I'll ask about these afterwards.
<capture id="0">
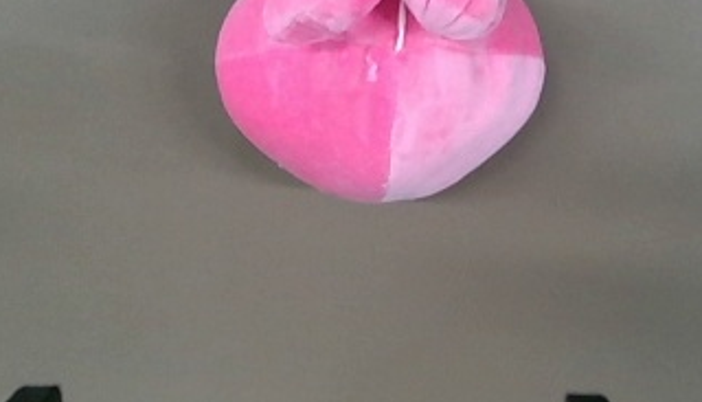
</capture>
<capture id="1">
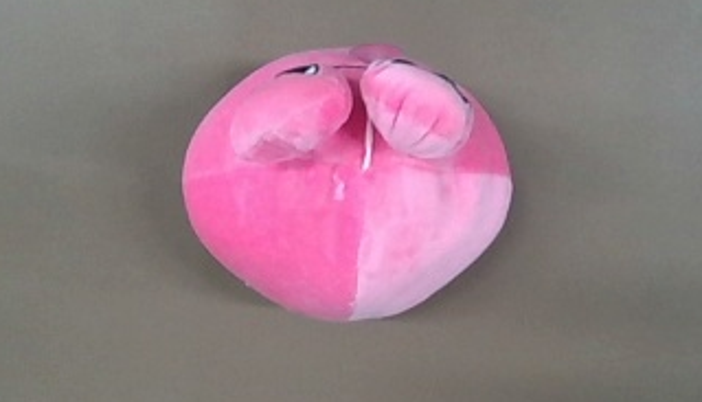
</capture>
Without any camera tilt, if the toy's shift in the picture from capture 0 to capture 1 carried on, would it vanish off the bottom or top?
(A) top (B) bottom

B

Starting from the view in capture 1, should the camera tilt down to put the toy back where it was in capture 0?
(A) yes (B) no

A

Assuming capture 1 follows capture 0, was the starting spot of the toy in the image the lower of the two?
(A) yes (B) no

B

